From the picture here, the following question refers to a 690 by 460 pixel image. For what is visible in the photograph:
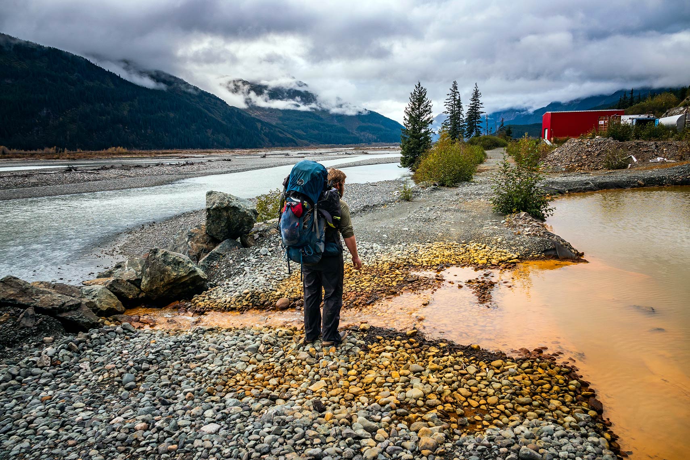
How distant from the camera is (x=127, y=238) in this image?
1694cm

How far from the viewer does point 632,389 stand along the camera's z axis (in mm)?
5023

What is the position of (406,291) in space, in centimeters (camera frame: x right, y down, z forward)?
(141, 140, 845)

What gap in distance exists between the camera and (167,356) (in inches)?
226

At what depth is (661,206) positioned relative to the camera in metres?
16.9

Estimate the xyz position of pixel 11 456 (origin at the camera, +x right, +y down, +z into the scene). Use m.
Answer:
(-3.36, 2.28, 3.72)

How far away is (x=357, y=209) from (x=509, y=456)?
14.4 meters

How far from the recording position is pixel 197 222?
61.6 feet

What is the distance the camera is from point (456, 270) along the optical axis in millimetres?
9633

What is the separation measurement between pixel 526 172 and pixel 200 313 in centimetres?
1283

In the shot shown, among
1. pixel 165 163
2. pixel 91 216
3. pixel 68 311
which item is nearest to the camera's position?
pixel 68 311

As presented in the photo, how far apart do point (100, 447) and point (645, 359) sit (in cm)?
740

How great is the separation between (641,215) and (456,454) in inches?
647

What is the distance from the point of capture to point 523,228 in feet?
39.1

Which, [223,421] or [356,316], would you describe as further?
[356,316]

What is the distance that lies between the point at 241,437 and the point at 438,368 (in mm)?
2728

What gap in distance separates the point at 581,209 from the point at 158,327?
18.1 metres

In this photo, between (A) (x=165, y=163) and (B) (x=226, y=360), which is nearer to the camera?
(B) (x=226, y=360)

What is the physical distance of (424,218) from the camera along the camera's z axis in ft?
47.8

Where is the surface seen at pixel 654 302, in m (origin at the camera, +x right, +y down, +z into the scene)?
(6.42, 1.50, 7.68)

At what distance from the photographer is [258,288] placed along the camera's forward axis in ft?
29.4

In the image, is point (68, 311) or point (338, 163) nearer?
point (68, 311)

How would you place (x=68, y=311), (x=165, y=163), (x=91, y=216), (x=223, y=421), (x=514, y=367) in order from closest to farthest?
(x=223, y=421), (x=514, y=367), (x=68, y=311), (x=91, y=216), (x=165, y=163)
